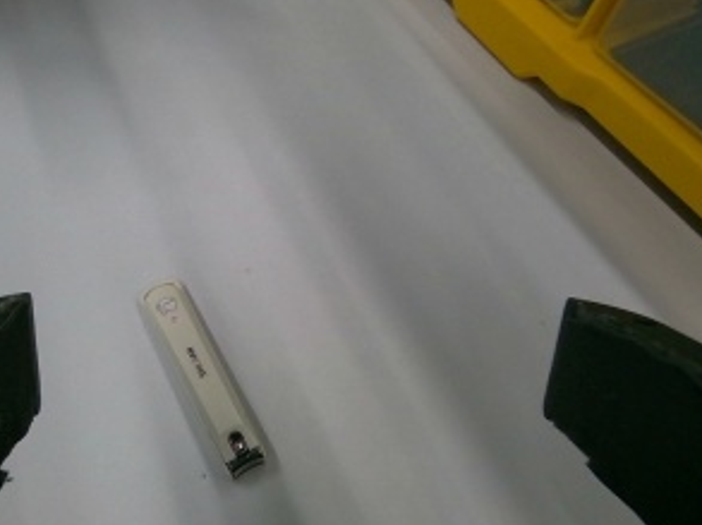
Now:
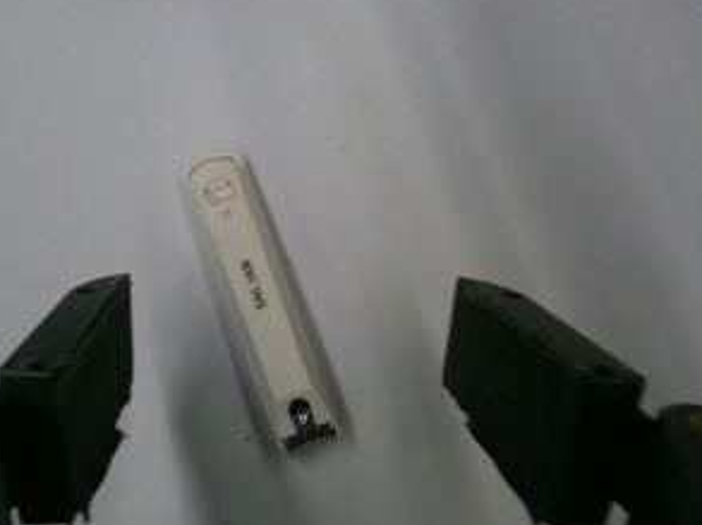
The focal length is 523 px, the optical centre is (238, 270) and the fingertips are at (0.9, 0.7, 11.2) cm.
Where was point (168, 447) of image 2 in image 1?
[148, 493]
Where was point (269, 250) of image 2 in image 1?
[204, 339]
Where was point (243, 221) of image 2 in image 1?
[185, 322]
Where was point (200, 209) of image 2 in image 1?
[154, 318]
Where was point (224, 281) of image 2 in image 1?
[175, 363]
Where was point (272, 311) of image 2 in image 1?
[210, 377]
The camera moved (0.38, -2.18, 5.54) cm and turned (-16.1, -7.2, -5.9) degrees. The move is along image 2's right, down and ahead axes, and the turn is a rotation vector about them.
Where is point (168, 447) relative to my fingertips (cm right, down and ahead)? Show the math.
Same point in image 1: (148, 493)
Lens distortion: small
With the camera's turn undone = (148, 493) rotated by (16.1, 7.2, 5.9) degrees = (206, 326)
Shift in y = 326 - 447 = -121 px
Pixels from centre = 326 - 270 = 56 px
Depth = (focal length × move down - pixels from centre × move ahead) / shift = (523 × (-2.18) - 56 × 5.54) / (-121) = (-1140.14 - 310.24) / (-121) = -1450.38 / (-121) = 12.0 cm
Right of the camera = (x - centre x) × depth / focal length = (168 - 238) × 12.0 / 523 = -1.6 cm
Down from the camera = (y - centre y) × depth / focal length = (447 - 270) × 12.0 / 523 = 4.1 cm
From the fingertips = (right, down, depth) - fingertips = (-1.6, 4.1, 12.0) - (0.9, 0.7, 11.2) = (-2.5, 3.4, 0.8) cm
Would the fingertips close on that exact spot? no
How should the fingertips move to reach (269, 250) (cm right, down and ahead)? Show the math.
Same point in image 1: (204, 339)
Lens distortion: small
With the camera's turn undone = (204, 339) rotated by (16.1, 7.2, 5.9) degrees = (271, 191)
Shift in y = 191 - 250 = -59 px
Pixels from centre = 191 - 270 = -79 px
Depth = (focal length × move down - pixels from centre × move ahead) / shift = (523 × (-2.18) - (-79) × 5.54) / (-59) = (-1140.14 - (-437.66)) / (-59) = -702.48 / (-59) = 11.9 cm
Right of the camera = (x - centre x) × depth / focal length = (269 - 238) × 11.9 / 523 = 0.7 cm
Down from the camera = (y - centre y) × depth / focal length = (250 - 270) × 11.9 / 523 = -0.5 cm
From the fingertips = (right, down, depth) - fingertips = (0.7, -0.5, 11.9) - (0.9, 0.7, 11.2) = (-0.2, -1.2, 0.7) cm
Would the fingertips close on that exact spot? maybe
